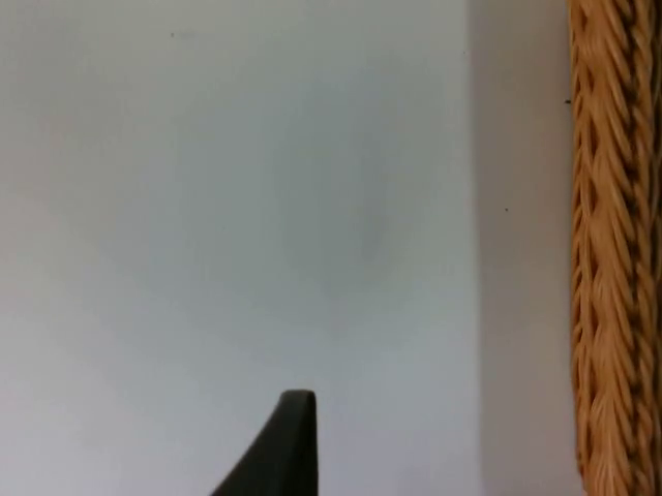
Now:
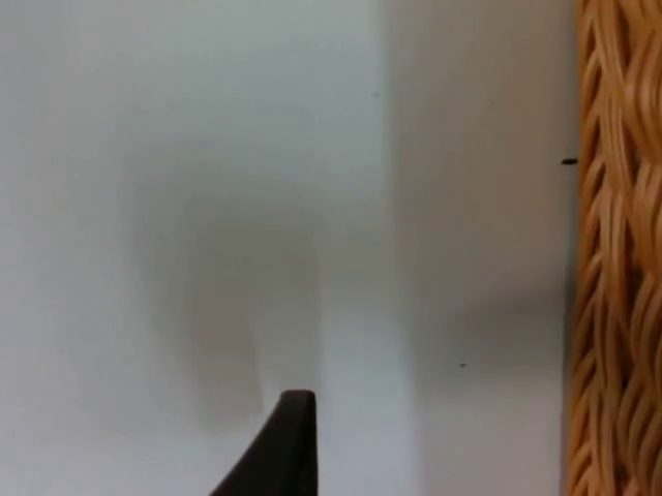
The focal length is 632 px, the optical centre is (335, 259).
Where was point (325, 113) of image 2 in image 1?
[442, 64]
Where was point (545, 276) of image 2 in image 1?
[561, 168]
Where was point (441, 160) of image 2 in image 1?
[501, 95]
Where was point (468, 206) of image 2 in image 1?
[516, 122]
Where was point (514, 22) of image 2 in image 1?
[542, 28]
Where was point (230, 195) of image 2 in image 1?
[392, 98]
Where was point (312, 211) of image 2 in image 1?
[432, 112]
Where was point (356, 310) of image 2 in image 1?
[451, 169]
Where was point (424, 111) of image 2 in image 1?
[493, 69]
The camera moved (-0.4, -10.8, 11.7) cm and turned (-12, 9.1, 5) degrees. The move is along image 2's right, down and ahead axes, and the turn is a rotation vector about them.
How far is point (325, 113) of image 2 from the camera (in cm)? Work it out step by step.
Match in image 1: (442, 64)
Lens distortion: small
Corrected for the turn = (442, 64) rotated by (12, -9.1, -5) degrees = (321, -95)
Disparity in y = -95 − 113 = -208 px
Pixels from centre = -95 − 259 = -354 px
Depth = (focal length × move down − pixels from centre × move ahead) ÷ disparity = (632 × (-10.8) − (-354) × 11.7) ÷ (-208) = (-6825.6 − (-4141.8)) ÷ (-208) = -2683.8 ÷ (-208) = 12.9 cm
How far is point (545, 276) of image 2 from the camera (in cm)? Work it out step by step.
Match in image 1: (561, 168)
Lens distortion: small
Corrected for the turn = (561, 168) rotated by (12, -9.1, -5) degrees = (448, 18)
Disparity in y = 18 − 276 = -258 px
Pixels from centre = 18 − 259 = -241 px
Depth = (focal length × move down − pixels from centre × move ahead) ÷ disparity = (632 × (-10.8) − (-241) × 11.7) ÷ (-258) = (-6825.6 − (-2819.7)) ÷ (-258) = -4005.9 ÷ (-258) = 15.5 cm
